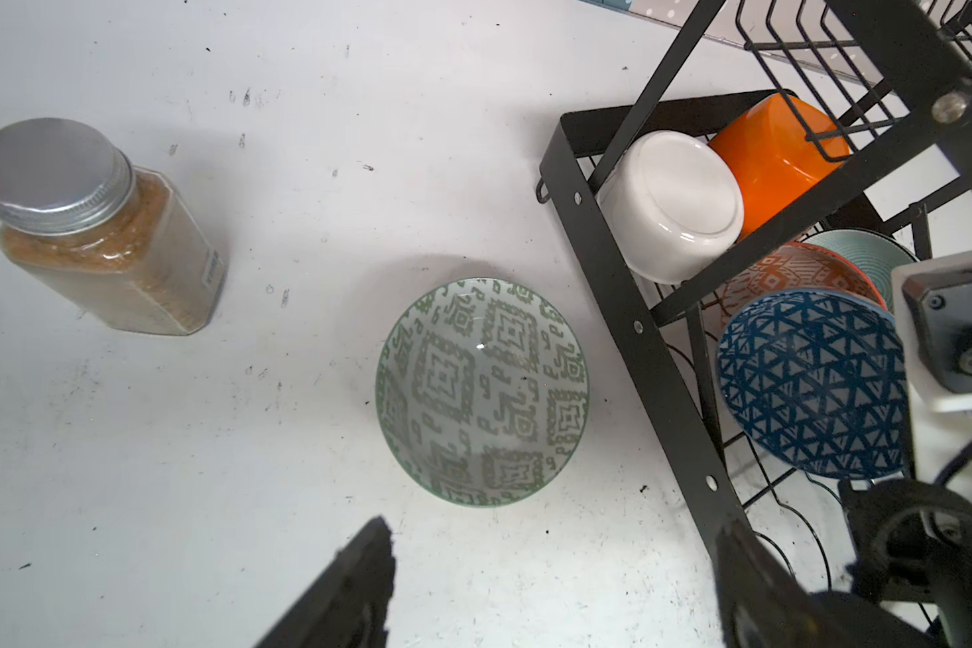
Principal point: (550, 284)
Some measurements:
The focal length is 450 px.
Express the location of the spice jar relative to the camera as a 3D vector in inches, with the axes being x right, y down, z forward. (-7.1, -0.7, 7.1)
